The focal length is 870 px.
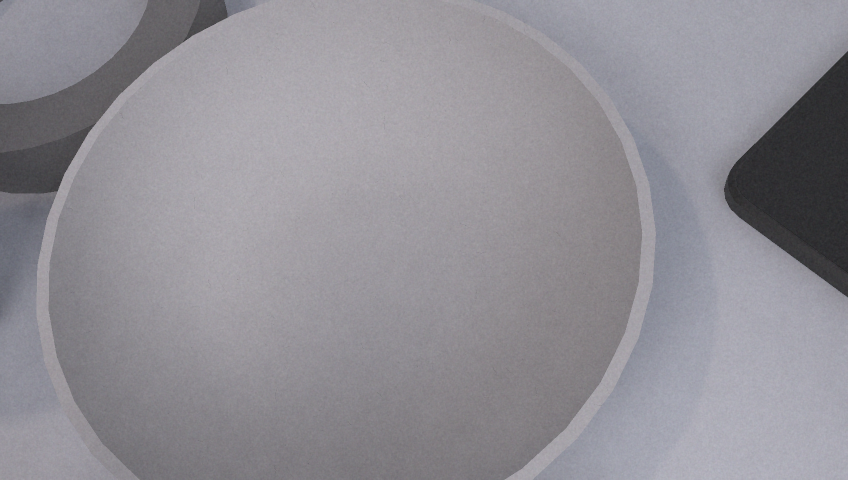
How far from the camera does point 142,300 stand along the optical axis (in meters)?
0.229

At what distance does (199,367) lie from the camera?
0.744 ft

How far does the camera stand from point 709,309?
0.228 meters

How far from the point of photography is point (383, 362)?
228 millimetres

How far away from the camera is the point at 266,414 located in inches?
8.76

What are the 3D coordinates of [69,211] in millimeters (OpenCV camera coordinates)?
(-89, -7, 218)

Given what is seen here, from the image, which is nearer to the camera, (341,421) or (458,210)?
(341,421)

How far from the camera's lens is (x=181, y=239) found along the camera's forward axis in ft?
0.790

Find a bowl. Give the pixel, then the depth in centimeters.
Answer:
(347, 251), 24.3 centimeters

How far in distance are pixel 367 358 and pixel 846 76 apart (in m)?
0.155

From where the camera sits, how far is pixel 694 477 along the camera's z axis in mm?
211

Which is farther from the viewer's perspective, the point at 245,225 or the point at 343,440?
the point at 245,225

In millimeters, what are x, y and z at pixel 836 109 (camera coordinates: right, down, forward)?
(114, -36, 241)

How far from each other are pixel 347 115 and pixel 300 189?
26mm

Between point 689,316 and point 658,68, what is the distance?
8.0 cm

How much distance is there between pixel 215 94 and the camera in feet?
0.799

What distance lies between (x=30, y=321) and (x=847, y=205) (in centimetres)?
22.7

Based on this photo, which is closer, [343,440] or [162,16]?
[343,440]
